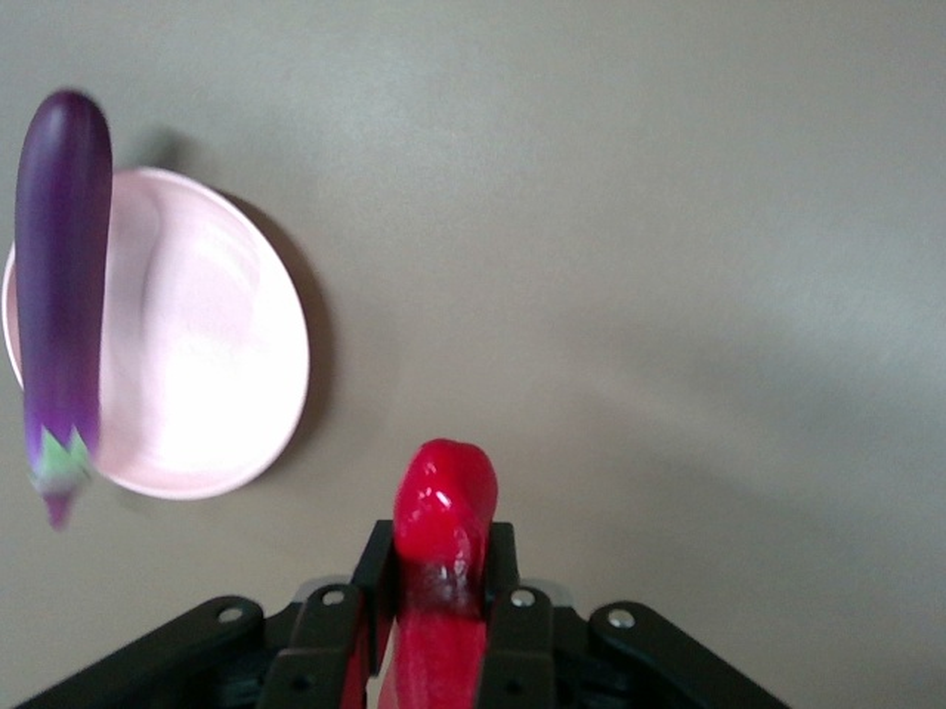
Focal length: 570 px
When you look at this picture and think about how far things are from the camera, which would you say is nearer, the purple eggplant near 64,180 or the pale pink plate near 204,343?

purple eggplant

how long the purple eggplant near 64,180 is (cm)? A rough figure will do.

23

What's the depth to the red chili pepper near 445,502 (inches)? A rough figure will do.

5

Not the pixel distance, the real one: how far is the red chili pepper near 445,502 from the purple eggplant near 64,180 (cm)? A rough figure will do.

27

